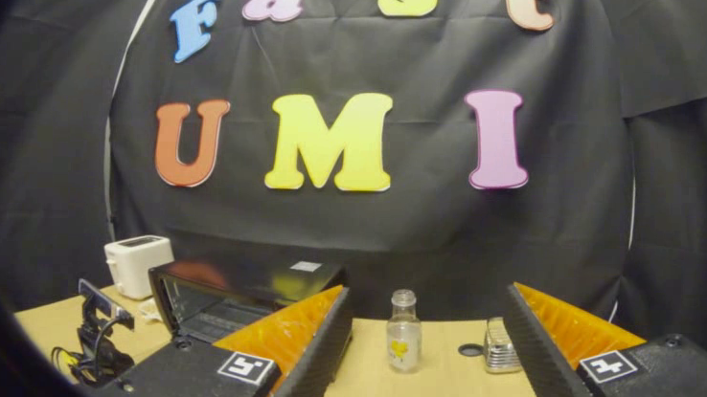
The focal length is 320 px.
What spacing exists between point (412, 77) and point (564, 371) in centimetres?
85.5

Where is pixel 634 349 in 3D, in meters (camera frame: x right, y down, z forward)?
(0.078, 0.057, 0.051)

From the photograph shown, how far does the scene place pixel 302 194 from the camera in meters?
0.848

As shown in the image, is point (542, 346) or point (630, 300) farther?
point (630, 300)

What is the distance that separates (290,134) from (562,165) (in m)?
0.773

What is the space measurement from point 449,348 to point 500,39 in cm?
93.8

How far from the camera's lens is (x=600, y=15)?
1.973 feet

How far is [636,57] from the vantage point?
0.501m

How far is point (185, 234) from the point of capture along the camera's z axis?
87.0cm

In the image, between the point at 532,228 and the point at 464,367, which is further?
the point at 532,228

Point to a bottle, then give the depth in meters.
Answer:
[403,332], 0.466 meters

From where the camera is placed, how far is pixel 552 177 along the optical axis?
69.9 centimetres

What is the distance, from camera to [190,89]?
0.885m

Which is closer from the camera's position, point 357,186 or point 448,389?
point 448,389

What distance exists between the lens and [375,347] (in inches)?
23.18

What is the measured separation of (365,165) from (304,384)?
0.757m

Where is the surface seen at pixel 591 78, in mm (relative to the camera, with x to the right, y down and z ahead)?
(691, -400, 641)

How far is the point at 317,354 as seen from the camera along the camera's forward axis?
95 mm
